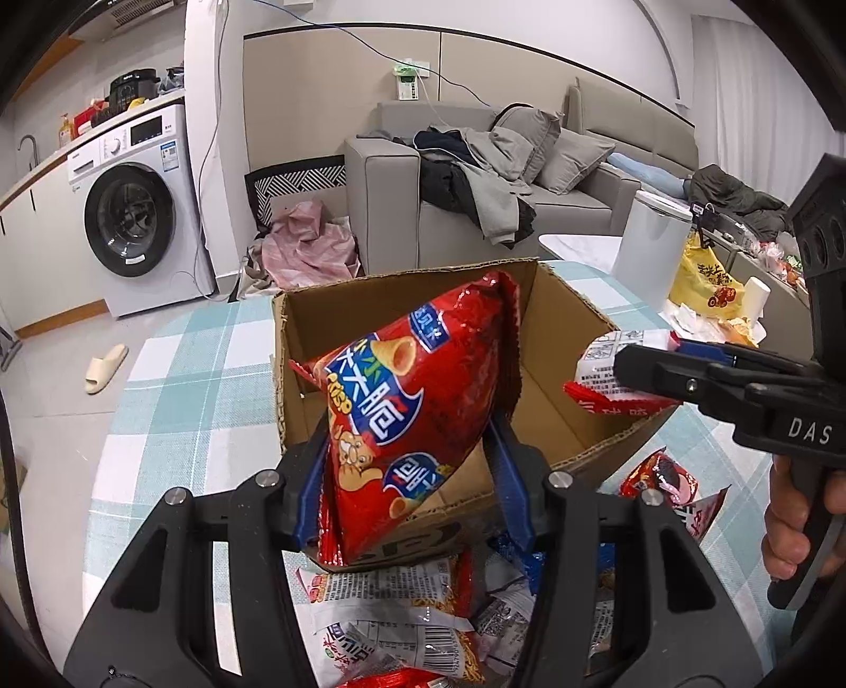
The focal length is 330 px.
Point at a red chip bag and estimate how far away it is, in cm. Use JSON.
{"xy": [412, 392], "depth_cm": 8.8}
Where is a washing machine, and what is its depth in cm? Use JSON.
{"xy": [174, 271], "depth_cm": 110.5}
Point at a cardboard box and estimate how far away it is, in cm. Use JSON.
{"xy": [315, 318], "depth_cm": 22.4}
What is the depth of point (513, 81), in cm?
148.0
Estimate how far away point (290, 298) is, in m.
0.210
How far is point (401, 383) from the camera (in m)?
0.089
